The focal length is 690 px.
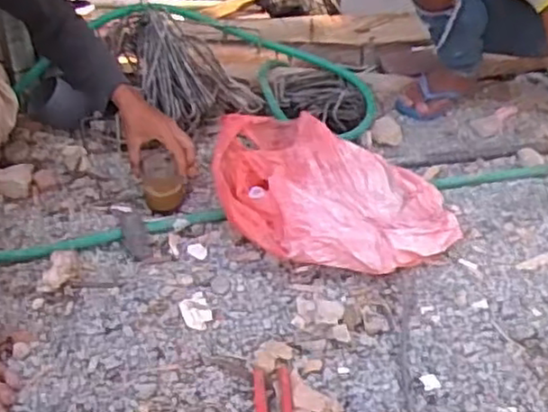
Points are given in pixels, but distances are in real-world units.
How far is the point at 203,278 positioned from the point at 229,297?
60 millimetres

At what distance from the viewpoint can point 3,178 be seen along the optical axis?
1.28m

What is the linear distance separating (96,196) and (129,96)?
0.20 meters

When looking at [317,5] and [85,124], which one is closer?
[85,124]

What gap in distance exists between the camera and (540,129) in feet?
4.90

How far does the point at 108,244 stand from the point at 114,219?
0.200ft

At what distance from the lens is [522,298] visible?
3.386ft

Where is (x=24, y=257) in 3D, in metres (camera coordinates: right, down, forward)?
(-0.409, 0.084, 1.106)

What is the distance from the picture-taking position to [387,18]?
199.9 centimetres

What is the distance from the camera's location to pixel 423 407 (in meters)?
0.85

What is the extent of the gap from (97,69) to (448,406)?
2.722 ft

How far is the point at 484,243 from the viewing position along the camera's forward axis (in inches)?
45.07

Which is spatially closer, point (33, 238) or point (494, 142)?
point (33, 238)

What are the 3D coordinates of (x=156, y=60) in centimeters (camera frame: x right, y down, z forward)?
(-23.8, -29.4, 138.6)

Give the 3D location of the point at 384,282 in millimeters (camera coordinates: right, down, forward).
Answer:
(166, 116, 1055)

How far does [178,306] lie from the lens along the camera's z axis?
99.4 centimetres

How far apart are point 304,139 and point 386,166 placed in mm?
150

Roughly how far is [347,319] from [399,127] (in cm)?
62.0

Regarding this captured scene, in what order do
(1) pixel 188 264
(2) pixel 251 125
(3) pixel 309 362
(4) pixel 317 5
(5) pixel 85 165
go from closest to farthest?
(3) pixel 309 362 < (1) pixel 188 264 < (2) pixel 251 125 < (5) pixel 85 165 < (4) pixel 317 5

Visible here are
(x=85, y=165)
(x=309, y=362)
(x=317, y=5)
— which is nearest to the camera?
(x=309, y=362)

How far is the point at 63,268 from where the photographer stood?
1.05 m

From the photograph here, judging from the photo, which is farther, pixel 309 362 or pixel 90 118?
pixel 90 118

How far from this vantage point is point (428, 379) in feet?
2.93
